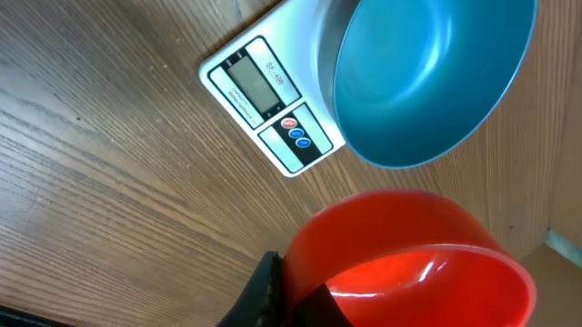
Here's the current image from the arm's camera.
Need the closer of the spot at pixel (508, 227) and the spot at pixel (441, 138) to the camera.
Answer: the spot at pixel (441, 138)
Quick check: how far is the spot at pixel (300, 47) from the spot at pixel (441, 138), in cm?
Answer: about 14.8 cm
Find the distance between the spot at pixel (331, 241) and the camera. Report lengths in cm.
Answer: about 6.8 cm
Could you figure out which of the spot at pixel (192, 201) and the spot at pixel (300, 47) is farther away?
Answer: the spot at pixel (192, 201)
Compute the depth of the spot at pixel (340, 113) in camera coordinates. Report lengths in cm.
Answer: about 26.0 cm
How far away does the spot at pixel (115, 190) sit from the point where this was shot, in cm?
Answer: about 27.5 cm
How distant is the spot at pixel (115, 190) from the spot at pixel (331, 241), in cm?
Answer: about 27.1 cm
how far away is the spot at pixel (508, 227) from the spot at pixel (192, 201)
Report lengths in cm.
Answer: about 69.2 cm
